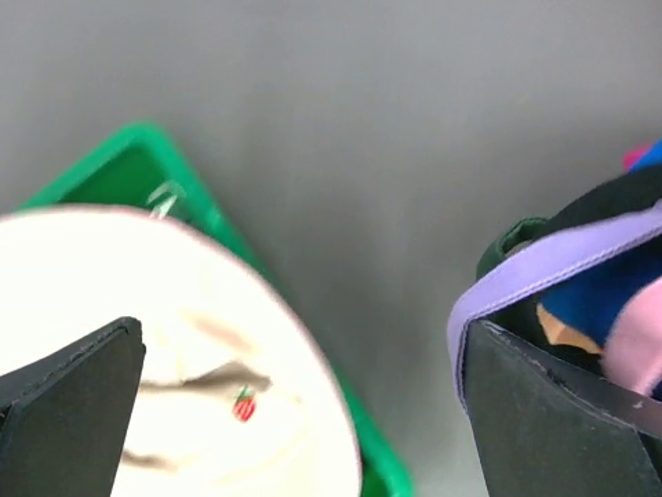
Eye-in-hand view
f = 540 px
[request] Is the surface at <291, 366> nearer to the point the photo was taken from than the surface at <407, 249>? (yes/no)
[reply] yes
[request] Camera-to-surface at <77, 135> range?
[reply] 35.0 centimeters
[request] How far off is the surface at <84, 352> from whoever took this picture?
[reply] 10.9 centimeters
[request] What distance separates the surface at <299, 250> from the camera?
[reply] 33.4 centimeters
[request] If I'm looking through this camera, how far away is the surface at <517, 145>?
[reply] 33.6 centimeters
